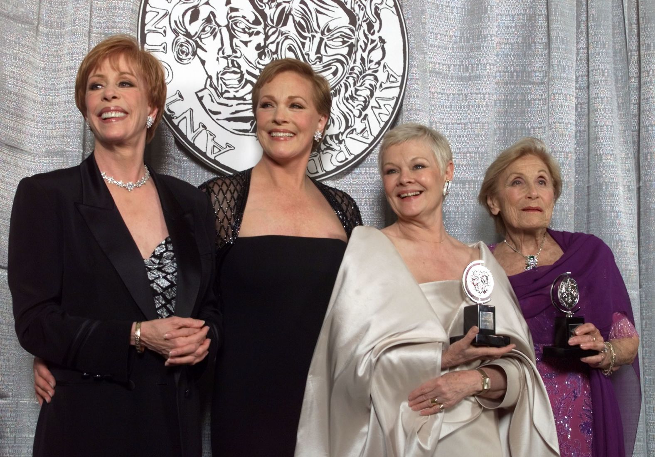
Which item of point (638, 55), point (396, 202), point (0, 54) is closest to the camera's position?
point (396, 202)

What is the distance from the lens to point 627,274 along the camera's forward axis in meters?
3.32

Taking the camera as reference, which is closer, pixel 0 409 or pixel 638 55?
pixel 0 409

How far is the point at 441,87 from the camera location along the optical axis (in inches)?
136

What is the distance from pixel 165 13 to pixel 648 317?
8.43ft

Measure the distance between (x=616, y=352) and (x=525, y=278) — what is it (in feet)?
1.30

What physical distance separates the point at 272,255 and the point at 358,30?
51.2 inches

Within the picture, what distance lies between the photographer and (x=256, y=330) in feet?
7.97

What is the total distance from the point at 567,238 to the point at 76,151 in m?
1.97

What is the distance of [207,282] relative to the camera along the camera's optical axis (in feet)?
7.43

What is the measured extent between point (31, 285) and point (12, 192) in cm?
105

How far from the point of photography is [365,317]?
2.20m

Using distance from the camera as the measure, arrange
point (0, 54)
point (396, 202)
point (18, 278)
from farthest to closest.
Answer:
point (0, 54)
point (396, 202)
point (18, 278)

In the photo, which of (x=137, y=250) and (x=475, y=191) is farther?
(x=475, y=191)

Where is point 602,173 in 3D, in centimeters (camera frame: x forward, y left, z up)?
(341, -128, 26)

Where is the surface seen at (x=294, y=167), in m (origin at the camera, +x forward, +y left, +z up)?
(2.71, 0.12, 0.22)

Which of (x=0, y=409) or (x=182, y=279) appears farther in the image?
(x=0, y=409)

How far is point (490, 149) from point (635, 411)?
130 cm

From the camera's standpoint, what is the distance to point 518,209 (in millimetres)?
2756

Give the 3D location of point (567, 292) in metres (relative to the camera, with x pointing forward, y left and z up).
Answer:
(2.45, -0.80, -0.21)

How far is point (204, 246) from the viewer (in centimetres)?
229

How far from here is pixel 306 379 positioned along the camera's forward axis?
2398mm

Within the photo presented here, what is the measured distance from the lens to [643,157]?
11.4ft
